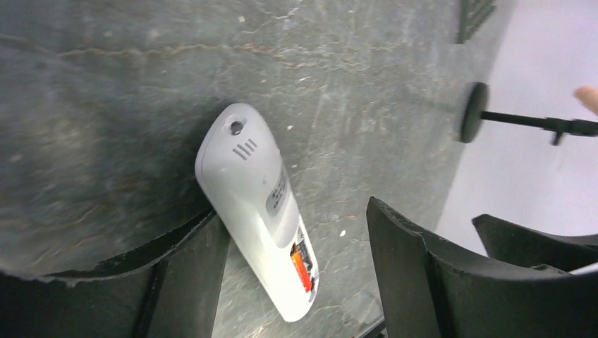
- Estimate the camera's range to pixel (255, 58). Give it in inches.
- Looks like 5.5 in.
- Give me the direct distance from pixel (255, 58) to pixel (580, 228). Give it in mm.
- It comes to 719 mm.
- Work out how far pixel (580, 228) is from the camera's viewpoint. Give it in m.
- I'd estimate 0.573 m.
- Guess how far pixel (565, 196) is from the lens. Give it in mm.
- It's 592 mm away.
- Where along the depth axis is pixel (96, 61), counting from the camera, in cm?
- Roughly 9.2 cm from the viewpoint.
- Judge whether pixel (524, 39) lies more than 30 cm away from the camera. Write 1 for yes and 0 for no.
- 1
